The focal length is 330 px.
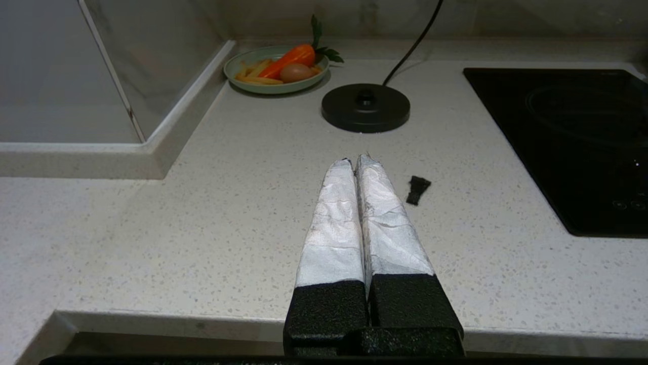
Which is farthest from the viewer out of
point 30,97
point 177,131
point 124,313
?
point 177,131

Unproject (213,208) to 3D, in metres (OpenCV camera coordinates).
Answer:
(-0.126, 0.024, 0.371)

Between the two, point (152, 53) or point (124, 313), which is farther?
point (152, 53)

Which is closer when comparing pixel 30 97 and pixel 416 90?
pixel 30 97

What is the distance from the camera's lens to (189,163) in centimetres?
43.4

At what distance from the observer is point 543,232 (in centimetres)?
34.1

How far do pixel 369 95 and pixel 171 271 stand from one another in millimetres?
370

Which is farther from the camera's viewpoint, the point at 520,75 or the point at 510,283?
the point at 520,75

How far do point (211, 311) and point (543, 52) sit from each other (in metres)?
0.773

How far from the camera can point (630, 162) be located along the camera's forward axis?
418 millimetres

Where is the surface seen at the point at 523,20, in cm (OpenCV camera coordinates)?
(39.3, -33.1, 65.1)

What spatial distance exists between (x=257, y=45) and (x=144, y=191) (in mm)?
446

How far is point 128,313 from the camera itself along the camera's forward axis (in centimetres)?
27.7

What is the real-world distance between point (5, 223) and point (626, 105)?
86.8 cm

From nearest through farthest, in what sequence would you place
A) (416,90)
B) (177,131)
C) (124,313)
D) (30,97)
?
(124,313)
(30,97)
(177,131)
(416,90)

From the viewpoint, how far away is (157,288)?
293 millimetres

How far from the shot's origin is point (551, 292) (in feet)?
0.954

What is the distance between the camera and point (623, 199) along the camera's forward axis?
36.9 centimetres

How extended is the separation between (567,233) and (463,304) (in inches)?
6.03

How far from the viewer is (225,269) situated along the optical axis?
0.310 meters

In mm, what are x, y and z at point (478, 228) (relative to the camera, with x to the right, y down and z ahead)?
(161, 44, 347)

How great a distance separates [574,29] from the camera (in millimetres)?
659

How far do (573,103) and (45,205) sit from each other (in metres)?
0.762
